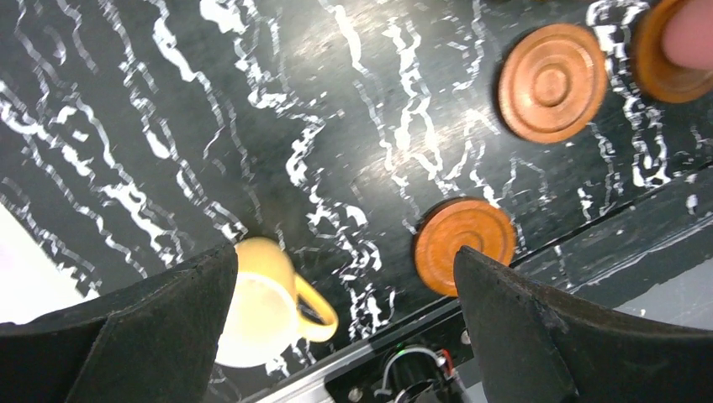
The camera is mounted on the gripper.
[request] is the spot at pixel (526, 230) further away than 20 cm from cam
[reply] Yes.
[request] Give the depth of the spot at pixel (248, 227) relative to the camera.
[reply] Approximately 35.9 cm.
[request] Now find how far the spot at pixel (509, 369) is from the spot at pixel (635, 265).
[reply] Approximately 44.5 cm.
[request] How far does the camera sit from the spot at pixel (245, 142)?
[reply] Approximately 33.5 cm.
